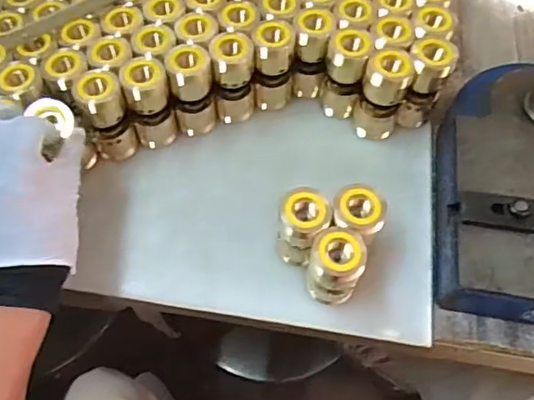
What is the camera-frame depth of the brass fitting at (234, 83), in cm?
51.7
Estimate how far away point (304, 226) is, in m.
0.424
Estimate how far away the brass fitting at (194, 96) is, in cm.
51.3
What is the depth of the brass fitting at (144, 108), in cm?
50.5
